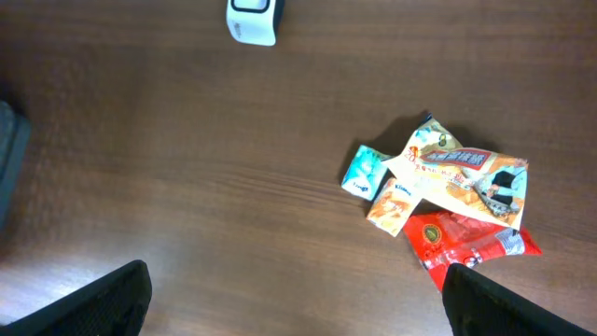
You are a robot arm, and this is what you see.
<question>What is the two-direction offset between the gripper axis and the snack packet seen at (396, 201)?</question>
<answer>0.150 m right, then 0.164 m down.</answer>
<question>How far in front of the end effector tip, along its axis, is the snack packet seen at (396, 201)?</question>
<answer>0.322 m.</answer>
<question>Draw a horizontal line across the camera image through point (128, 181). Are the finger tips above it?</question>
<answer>No.</answer>
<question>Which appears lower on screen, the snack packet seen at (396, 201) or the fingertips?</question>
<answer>The fingertips.</answer>
